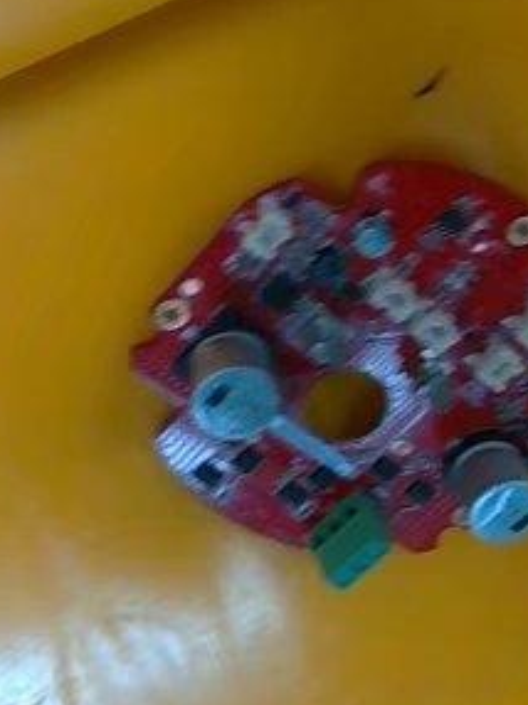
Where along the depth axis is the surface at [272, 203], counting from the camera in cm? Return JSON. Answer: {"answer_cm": 17.7}
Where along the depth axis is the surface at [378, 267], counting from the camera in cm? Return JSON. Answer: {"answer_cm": 18.5}
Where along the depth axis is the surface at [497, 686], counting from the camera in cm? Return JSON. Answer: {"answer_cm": 25.6}
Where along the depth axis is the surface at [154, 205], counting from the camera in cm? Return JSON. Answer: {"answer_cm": 18.6}
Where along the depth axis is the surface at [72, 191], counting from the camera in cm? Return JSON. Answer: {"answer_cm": 18.1}
